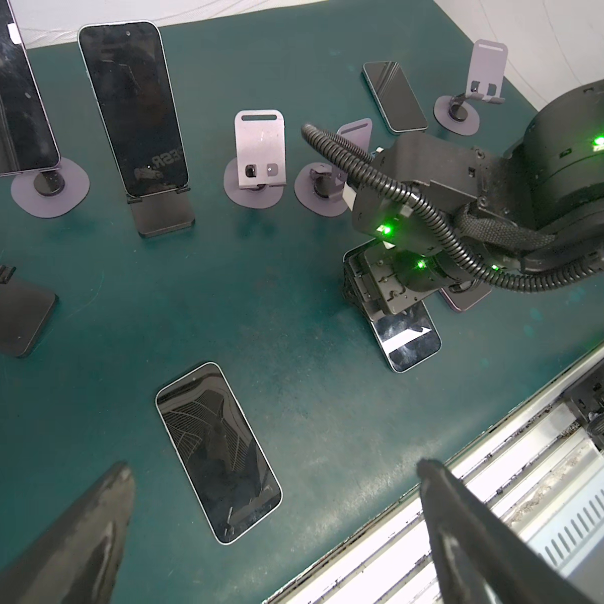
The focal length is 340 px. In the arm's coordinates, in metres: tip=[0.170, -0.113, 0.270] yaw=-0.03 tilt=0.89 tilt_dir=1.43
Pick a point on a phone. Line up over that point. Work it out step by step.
Phone: at (228, 470)
Going straight down, the gripper lands at: (234, 460)
Offset right in the image: about -0.005 m
Offset up in the image: about -0.009 m
Image right, in the arm's axes = (cos(yaw), sin(yaw)) = (cos(-0.03), sin(-0.03)) = (1.000, -0.030)
Image up, in the arm's axes = (-sin(yaw), cos(yaw)) = (0.030, 1.000)
Move = offset right * image right + offset up * image up = -0.005 * (1.000, -0.030) + (-0.009) * (0.030, 1.000) = (-0.005, -0.009) m
Goal = tip + move = (0.170, -0.113) + (-0.005, -0.009) = (0.165, -0.122) m
Distance to move = sqrt((-0.005)^2 + (-0.009)^2) = 0.010 m
Lined up before moving (within 0.02 m)? 0.010 < 0.02, so yes
